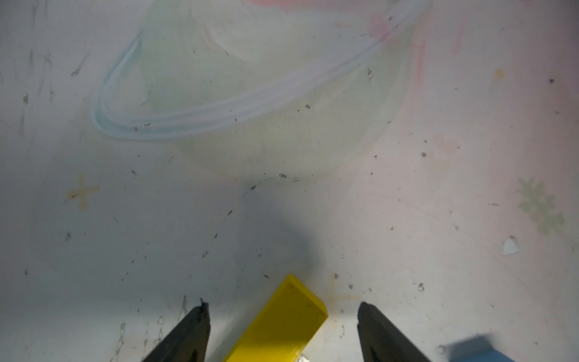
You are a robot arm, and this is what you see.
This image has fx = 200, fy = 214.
(1) Estimate the distance between the camera and the yellow block at column 274, row 340.
1: 2.8 inches
2: 4.6 inches
Solution: 2: 4.6 inches
(2) Can you confirm the jaws are lined up with the yellow block at column 274, row 340 to within 0.72 inches?
1: Yes
2: No
Solution: 2: No
